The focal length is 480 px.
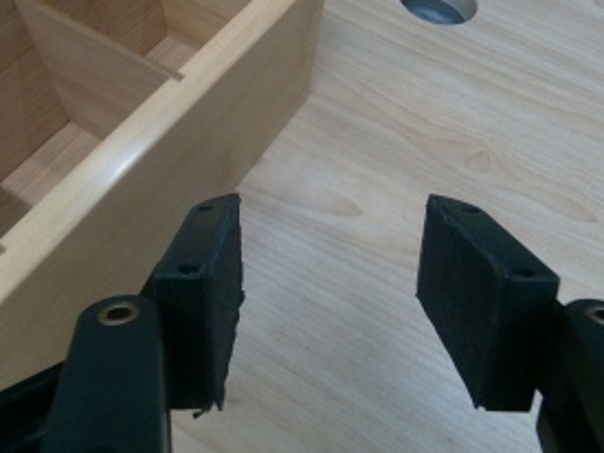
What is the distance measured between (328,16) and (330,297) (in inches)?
6.70

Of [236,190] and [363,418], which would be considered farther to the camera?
[236,190]

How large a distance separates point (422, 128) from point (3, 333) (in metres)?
0.199

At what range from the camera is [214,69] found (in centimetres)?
14.4

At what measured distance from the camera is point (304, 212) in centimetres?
21.0

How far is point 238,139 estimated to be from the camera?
18.5 centimetres

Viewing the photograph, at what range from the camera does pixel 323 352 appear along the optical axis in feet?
0.599

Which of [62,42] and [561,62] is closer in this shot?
[62,42]

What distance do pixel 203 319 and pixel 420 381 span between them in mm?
131

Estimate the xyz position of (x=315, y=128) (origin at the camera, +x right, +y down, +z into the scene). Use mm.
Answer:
(6, -48, 233)

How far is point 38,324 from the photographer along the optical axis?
0.408ft

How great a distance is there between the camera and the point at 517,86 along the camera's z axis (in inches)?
10.30

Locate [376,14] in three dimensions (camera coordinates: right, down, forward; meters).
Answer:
(0.044, -0.125, 0.279)

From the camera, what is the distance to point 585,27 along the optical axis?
0.961 ft

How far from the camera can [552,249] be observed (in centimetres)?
21.5

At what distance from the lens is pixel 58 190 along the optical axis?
0.390 feet

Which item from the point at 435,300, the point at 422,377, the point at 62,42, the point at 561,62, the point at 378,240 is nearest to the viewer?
the point at 435,300

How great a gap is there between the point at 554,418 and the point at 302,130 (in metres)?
0.181

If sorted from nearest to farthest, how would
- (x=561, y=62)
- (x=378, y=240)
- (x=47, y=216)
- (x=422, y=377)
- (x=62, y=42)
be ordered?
(x=47, y=216)
(x=62, y=42)
(x=422, y=377)
(x=378, y=240)
(x=561, y=62)

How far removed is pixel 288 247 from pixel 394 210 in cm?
5.2

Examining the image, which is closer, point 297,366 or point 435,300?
point 435,300

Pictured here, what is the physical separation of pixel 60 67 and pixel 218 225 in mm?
129

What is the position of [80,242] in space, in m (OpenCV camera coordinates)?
(-0.058, 0.004, 0.123)
